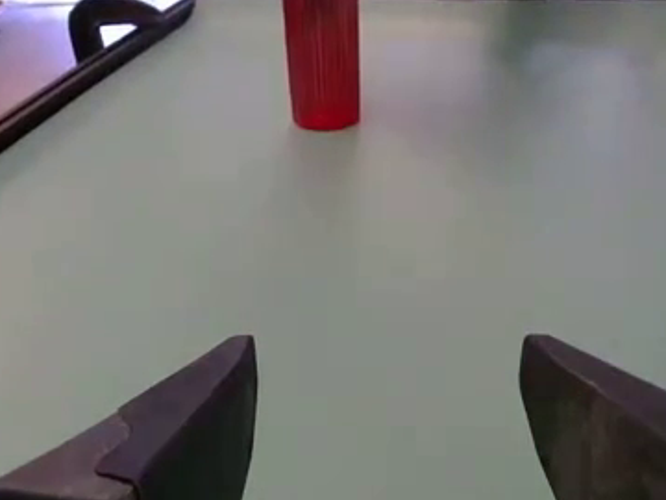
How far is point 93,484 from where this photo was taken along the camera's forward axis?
0.057 m

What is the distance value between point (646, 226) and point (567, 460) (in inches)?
11.07

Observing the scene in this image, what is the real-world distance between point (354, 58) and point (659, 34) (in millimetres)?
331

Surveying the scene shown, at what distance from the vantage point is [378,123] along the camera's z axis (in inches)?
17.67

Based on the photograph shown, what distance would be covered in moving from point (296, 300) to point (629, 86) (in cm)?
35.0

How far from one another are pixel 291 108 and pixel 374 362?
0.252 meters

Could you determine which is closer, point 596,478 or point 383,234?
point 596,478

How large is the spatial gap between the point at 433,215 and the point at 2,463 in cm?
24.3

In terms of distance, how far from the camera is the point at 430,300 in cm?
28.9

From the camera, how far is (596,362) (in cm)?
9.1

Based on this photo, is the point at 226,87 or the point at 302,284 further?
the point at 226,87

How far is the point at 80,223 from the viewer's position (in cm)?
35.6

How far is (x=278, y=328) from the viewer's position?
27.8 cm

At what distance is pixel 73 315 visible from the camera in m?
0.290

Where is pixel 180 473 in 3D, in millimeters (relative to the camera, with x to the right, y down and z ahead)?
(-18, 26, 68)

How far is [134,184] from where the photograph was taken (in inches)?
15.39

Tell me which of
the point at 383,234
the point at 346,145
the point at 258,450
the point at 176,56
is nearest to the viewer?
the point at 258,450

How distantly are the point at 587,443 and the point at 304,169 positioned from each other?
1.083 feet

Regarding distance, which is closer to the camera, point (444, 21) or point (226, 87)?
point (226, 87)

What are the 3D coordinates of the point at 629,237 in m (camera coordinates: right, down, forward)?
(0.160, -0.006, 0.322)

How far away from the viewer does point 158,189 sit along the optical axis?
1.265 feet

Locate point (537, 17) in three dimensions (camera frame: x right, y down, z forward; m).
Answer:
(0.210, -0.239, 0.617)

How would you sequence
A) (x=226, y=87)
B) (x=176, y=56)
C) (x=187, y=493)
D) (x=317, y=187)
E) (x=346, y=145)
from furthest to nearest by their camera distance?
1. (x=176, y=56)
2. (x=226, y=87)
3. (x=346, y=145)
4. (x=317, y=187)
5. (x=187, y=493)
